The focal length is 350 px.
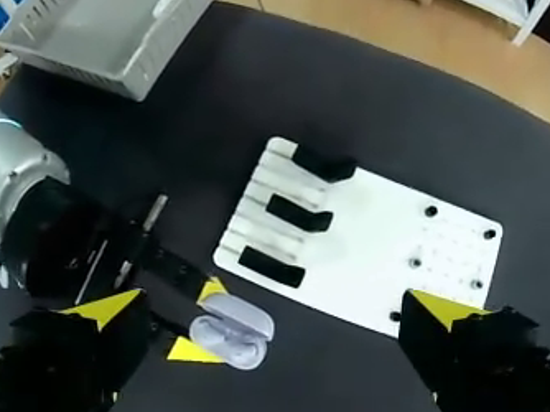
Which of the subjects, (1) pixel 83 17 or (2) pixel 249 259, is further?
(1) pixel 83 17

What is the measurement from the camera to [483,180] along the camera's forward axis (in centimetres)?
36.6

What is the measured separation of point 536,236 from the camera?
342 millimetres

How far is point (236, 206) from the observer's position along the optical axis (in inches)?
15.03

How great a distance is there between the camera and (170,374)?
33.5 centimetres

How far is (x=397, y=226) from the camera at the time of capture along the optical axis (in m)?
0.356

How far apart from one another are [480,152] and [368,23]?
1.259 meters

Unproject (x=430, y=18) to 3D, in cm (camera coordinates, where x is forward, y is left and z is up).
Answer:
(135.7, -73.7, 87.4)

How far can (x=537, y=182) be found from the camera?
1.176 feet

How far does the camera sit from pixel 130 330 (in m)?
0.096

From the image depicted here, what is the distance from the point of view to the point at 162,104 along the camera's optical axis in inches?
16.76

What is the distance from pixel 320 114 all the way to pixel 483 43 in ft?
4.734

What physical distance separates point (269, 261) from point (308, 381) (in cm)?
13.4

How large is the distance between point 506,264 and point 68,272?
42.4cm

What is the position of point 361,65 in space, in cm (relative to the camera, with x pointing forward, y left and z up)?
(42.2, -11.4, 18.4)

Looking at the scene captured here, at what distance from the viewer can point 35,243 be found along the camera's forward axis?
158 millimetres

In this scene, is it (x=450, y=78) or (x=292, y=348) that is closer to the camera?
(x=292, y=348)

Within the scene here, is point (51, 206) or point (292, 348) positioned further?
point (292, 348)

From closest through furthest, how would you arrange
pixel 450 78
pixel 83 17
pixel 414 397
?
pixel 414 397
pixel 450 78
pixel 83 17

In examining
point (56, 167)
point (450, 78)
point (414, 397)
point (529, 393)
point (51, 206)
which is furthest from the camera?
point (450, 78)

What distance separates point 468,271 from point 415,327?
298 millimetres

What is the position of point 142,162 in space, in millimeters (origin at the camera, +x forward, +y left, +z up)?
(405, 163, 51)

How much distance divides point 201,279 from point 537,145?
0.450m
